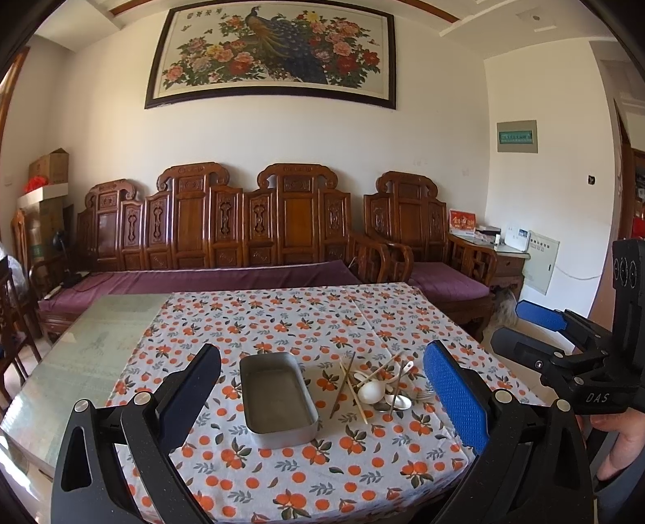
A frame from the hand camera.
Checking: how far is the point at (158, 322) from my camera right now? No need to be exact. Answer in a sentence.
It's about 675 millimeters away.
In terms of distance from the camera, does the point at (188, 362) exceed the point at (211, 453)? Answer yes or no.
yes
Roughly how far is the point at (194, 152) from the point at (393, 315) in the actual scene? No need to be exact. Tell me briefly.
Around 1561 millimeters.
The point at (393, 315) or the point at (194, 152): which one is nearer the camera? Tell me briefly.
Going with the point at (393, 315).
Compute the depth of the point at (463, 300) in camera coordinates. No need to be exact. Tell me briefly.
About 1242 millimeters.
Determine the distance from the point at (222, 122) to the point at (188, 362). No need to be exact. Tell me briefly.
About 1519 millimeters, straight-line.
Taking 800 millimeters as the threshold, is the point at (222, 122) beyond it from the camera? Answer yes or no.
yes
